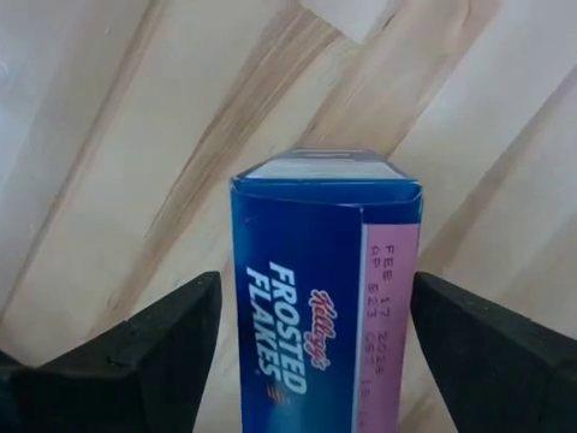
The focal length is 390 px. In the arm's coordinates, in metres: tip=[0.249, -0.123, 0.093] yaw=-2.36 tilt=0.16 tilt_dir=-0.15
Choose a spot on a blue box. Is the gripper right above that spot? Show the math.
Blue box: at (327, 289)
Spot straight below the gripper: (317, 288)
Gap right in the image ≈ 0.001 m
Gap up in the image ≈ 0.007 m
Image right, in the arm's axes = (cos(yaw), sin(yaw)) = (cos(-2.36), sin(-2.36)) = (-0.710, -0.704)
Image up, in the arm's axes = (-sin(yaw), cos(yaw)) = (0.704, -0.710)
Move = gap right × image right + gap up × image up = 0.001 × (-0.710, -0.704) + 0.007 × (0.704, -0.710) = (0.004, -0.006) m
Target = tip + move = (0.249, -0.123) + (0.004, -0.006) = (0.253, -0.129) m
Length of the move = √(0.004² + (-0.006)²) = 0.007 m
Lined up (within 0.02 m)? 0.007 < 0.02, so yes
